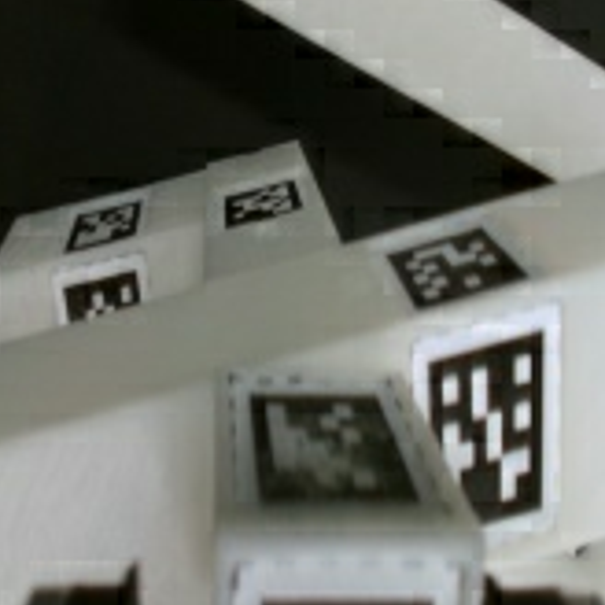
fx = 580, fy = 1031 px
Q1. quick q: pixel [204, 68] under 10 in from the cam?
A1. yep

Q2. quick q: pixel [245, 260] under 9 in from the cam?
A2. yep

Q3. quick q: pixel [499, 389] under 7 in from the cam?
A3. yep

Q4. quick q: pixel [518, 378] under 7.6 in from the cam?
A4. yep

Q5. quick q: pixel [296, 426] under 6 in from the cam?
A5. yep

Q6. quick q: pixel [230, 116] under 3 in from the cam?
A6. nope

